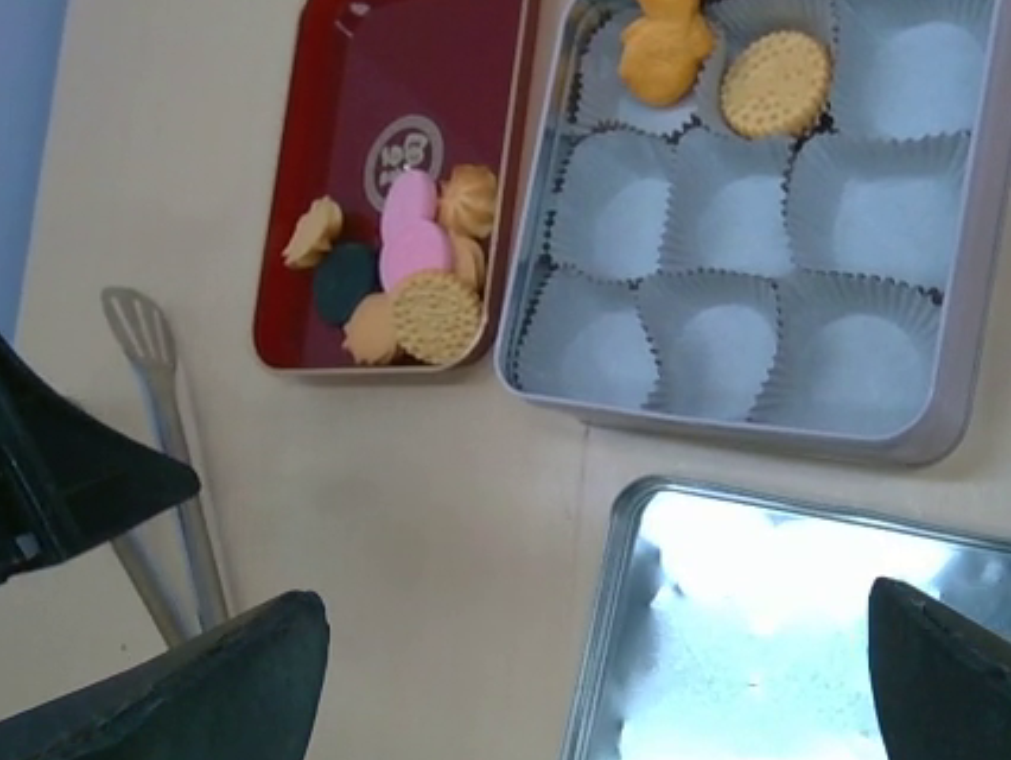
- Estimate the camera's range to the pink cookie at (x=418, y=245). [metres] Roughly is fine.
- 0.46 m
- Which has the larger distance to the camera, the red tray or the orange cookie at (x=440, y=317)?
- the red tray
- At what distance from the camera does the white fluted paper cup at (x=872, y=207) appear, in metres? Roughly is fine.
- 0.37 m
